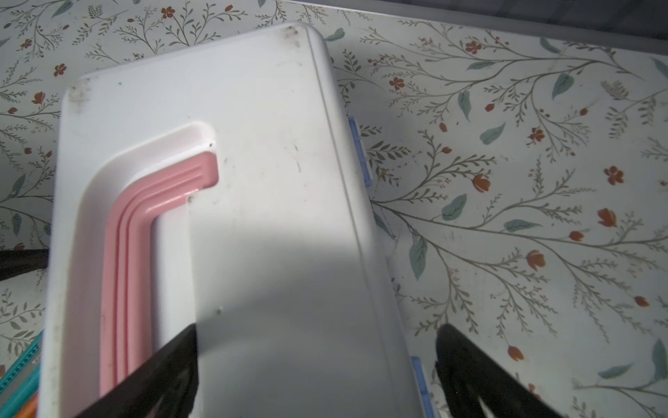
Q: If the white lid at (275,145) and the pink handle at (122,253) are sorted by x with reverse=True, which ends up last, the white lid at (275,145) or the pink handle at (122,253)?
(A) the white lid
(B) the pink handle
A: B
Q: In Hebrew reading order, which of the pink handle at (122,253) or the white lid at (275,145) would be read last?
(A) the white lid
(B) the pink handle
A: B
